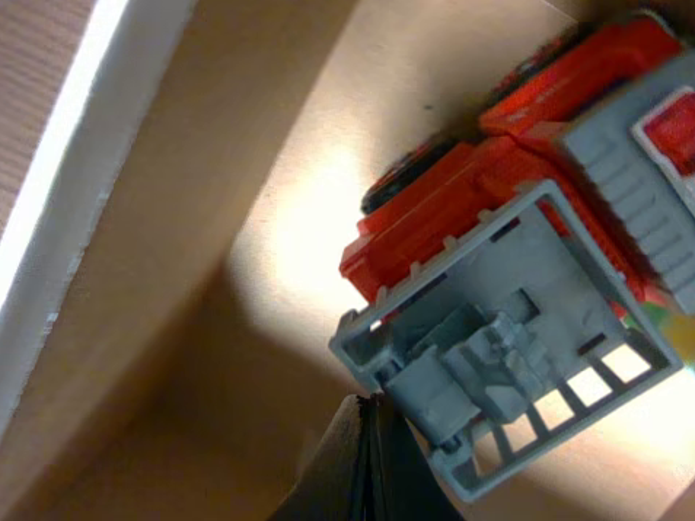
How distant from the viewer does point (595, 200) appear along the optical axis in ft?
0.302

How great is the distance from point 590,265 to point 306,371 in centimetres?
10.6

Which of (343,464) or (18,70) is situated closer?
(343,464)

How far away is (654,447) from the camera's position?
16.0cm

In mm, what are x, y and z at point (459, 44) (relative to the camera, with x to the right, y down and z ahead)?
(34, -65, 139)

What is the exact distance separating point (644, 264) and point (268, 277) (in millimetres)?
110

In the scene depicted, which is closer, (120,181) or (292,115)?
(120,181)

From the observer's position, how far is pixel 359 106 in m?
0.146

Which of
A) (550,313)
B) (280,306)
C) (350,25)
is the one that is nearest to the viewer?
(550,313)

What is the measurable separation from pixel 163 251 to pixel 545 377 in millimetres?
84

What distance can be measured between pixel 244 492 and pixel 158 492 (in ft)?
0.100

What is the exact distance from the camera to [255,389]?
169 mm

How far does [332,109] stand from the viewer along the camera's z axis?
0.147m

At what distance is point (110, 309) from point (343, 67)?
0.316 ft

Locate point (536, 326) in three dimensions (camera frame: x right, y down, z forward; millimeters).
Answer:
(38, 13, 92)

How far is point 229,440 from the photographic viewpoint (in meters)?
0.174

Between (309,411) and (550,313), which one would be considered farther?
(309,411)

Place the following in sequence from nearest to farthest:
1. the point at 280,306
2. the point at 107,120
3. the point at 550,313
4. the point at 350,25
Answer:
1. the point at 107,120
2. the point at 550,313
3. the point at 350,25
4. the point at 280,306

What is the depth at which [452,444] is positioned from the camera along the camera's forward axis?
9.7 centimetres

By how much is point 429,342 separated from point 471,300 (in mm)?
12

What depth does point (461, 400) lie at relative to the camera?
92mm

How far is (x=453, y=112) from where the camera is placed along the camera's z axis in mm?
143

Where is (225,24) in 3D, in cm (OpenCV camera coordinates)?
(-1.9, -3.8, 7.5)
